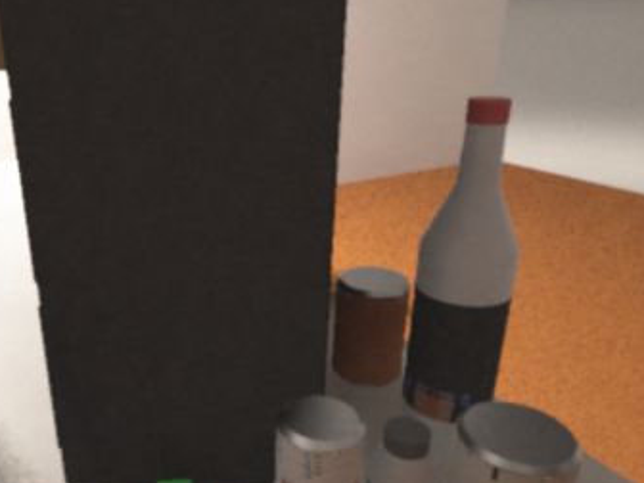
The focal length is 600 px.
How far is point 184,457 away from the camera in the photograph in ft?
1.54

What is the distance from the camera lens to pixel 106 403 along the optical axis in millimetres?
446

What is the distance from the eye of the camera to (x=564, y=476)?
1.259 feet

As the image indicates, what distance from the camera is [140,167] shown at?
38.7 centimetres

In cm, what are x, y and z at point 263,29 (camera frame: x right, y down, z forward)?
(-3.6, -12.7, 36.7)

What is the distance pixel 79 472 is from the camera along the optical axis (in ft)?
1.53

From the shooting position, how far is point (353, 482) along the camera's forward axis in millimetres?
364

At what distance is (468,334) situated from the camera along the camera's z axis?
501 millimetres

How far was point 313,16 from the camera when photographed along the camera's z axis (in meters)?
0.37
